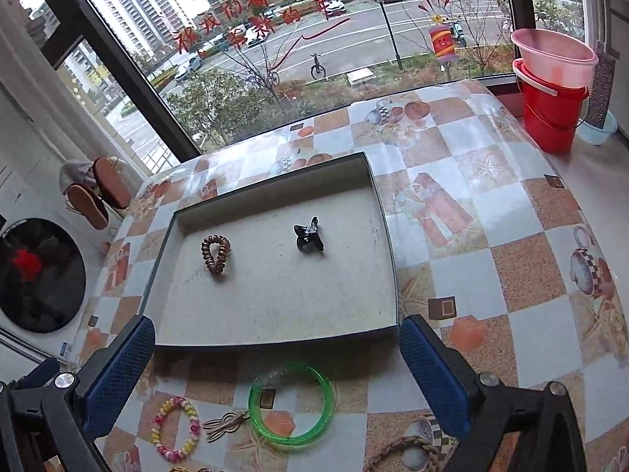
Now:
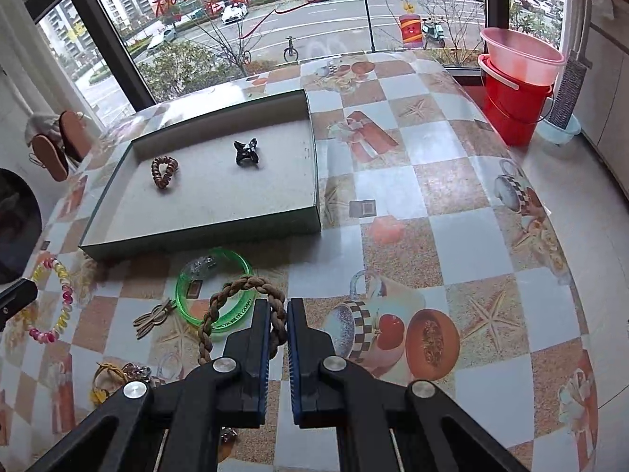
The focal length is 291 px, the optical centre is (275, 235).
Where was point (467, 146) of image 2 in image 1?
[543, 216]
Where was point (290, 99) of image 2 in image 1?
[348, 164]
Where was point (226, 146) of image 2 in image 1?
[283, 223]
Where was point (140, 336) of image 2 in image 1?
[211, 440]
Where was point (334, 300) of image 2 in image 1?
[414, 413]
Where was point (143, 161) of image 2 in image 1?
[191, 234]
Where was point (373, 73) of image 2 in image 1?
[429, 118]
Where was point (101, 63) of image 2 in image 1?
[129, 103]
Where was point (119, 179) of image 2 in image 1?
[167, 259]
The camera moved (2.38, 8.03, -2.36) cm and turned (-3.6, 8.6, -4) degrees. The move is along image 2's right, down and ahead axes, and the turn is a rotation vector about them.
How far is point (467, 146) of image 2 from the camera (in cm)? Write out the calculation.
Same point in image 1: (543, 216)
Lens distortion: too large to triangulate
Estimated depth ≈ 25.0 cm
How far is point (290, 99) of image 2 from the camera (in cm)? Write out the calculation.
Same point in image 1: (348, 164)
Lens distortion: too large to triangulate
Estimated depth ≈ 35.7 cm
